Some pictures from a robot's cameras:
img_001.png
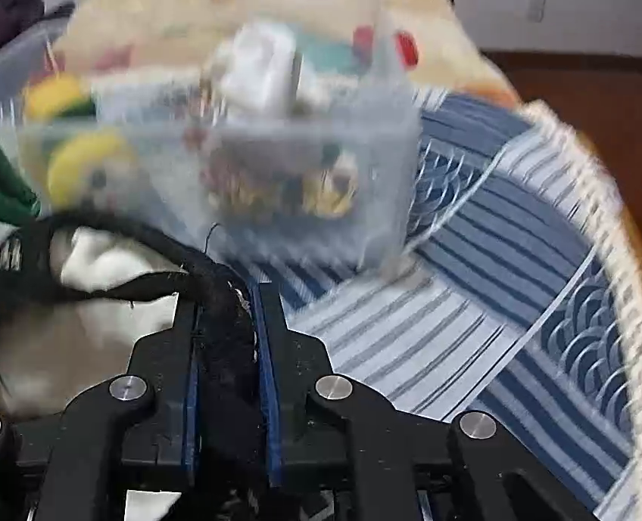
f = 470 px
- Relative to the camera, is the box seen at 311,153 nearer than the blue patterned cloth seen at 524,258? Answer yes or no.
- Yes.
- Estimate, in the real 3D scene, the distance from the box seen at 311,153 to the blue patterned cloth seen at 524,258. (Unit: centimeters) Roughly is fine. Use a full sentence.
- The direct distance between the box seen at 311,153 and the blue patterned cloth seen at 524,258 works out to 11 cm.
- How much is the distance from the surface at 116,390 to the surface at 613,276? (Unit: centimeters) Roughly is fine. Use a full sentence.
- The surface at 116,390 and the surface at 613,276 sit about 22 cm from each other.
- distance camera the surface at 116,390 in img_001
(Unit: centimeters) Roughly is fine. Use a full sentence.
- Judging by eye, the surface at 116,390 in img_001 is 7 cm from the camera.
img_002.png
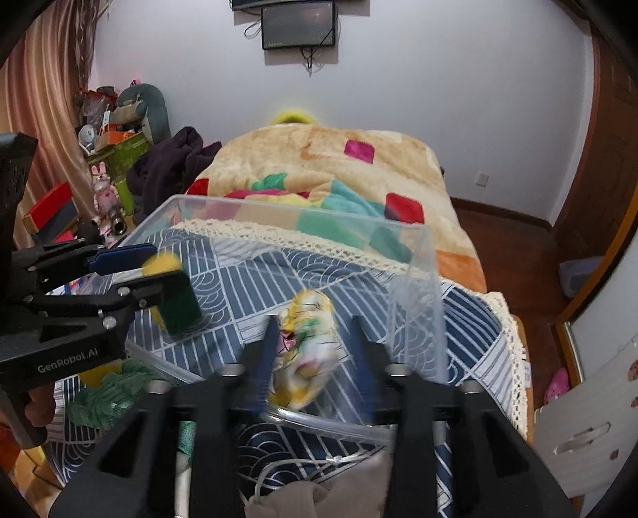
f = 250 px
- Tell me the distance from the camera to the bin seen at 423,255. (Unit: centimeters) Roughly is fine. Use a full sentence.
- The bin seen at 423,255 lies at roughly 17 cm from the camera.
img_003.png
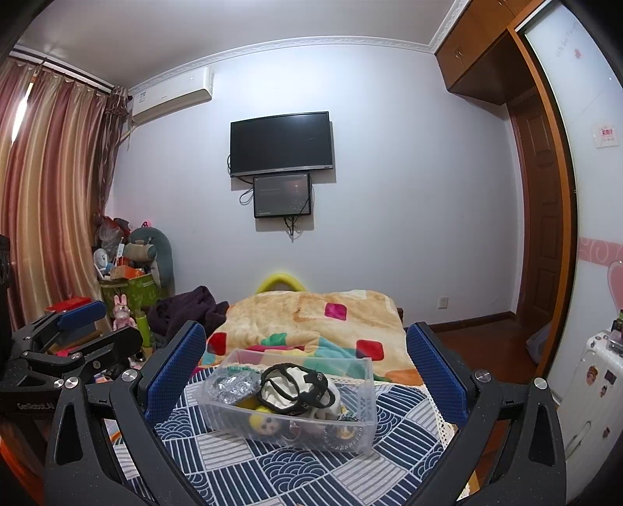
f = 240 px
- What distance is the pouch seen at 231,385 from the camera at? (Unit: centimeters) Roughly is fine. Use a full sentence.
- In this image, the depth of the pouch seen at 231,385 is roughly 31 cm.
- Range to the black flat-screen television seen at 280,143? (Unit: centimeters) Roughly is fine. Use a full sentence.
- The black flat-screen television seen at 280,143 has a depth from the camera of 153 cm.
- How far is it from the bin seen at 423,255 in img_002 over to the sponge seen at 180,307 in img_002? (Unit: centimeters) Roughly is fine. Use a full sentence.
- The distance of the bin seen at 423,255 in img_002 from the sponge seen at 180,307 in img_002 is about 19 cm.
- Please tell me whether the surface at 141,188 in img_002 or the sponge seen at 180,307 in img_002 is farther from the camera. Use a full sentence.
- Comparing how far the surface at 141,188 in img_002 and the sponge seen at 180,307 in img_002 are from the camera, the farther is the surface at 141,188 in img_002.
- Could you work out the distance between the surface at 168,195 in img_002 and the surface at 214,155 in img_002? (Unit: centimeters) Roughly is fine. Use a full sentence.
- Taking depth into account, the surface at 168,195 in img_002 and the surface at 214,155 in img_002 are 21 cm apart.
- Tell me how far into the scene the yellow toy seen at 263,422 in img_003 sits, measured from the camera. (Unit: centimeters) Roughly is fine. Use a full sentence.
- Judging by eye, the yellow toy seen at 263,422 in img_003 is 26 cm from the camera.
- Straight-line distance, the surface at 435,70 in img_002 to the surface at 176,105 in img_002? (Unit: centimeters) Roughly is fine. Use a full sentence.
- Measured in 3D, the distance from the surface at 435,70 in img_002 to the surface at 176,105 in img_002 is 164 cm.
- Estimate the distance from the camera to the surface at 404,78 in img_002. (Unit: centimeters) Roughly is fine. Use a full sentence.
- The camera is separated from the surface at 404,78 in img_002 by 100 cm.
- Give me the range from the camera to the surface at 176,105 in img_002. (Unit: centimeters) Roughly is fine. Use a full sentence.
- The distance between the camera and the surface at 176,105 in img_002 comes out to 123 cm.
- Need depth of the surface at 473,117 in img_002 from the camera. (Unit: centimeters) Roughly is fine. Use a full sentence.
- The distance from the camera to the surface at 473,117 in img_002 is 105 cm.
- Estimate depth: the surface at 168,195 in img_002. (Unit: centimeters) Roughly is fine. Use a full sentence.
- Looking through the camera, the surface at 168,195 in img_002 is about 62 cm away.
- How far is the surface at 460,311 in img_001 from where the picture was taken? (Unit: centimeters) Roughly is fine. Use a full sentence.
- The distance between the lens and the surface at 460,311 in img_001 is 19 cm.
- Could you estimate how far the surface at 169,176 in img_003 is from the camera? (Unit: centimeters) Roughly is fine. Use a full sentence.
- The camera is separated from the surface at 169,176 in img_003 by 169 cm.
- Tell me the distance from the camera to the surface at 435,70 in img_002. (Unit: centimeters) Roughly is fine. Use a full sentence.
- Judging by eye, the surface at 435,70 in img_002 is 92 cm from the camera.
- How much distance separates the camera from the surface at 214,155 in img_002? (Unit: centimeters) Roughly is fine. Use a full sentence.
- The camera is separated from the surface at 214,155 in img_002 by 72 cm.
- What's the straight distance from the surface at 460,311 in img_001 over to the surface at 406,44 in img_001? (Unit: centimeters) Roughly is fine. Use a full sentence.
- A straight line from the surface at 460,311 in img_001 to the surface at 406,44 in img_001 would be 46 cm long.
